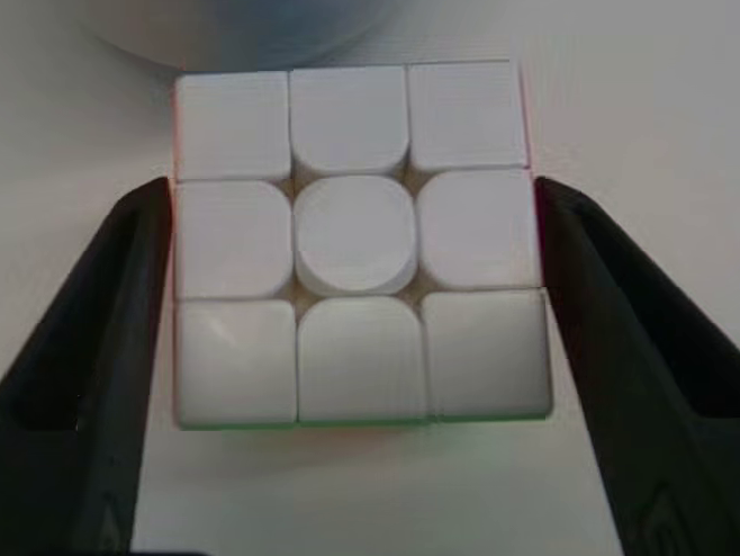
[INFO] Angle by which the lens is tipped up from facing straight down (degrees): 11
